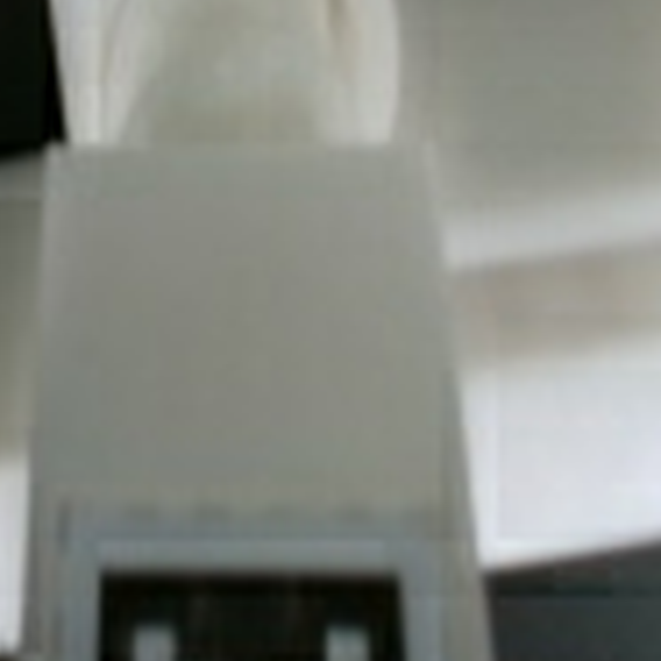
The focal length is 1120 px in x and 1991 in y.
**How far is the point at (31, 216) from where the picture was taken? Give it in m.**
0.138 m.

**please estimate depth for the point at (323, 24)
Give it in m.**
0.096 m.

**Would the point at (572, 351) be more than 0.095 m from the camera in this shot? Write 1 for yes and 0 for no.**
1

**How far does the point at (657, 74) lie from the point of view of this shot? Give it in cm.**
13.3 cm.

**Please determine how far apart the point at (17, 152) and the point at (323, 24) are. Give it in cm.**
6.3 cm.

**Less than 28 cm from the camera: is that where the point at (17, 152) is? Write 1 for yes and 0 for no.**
1

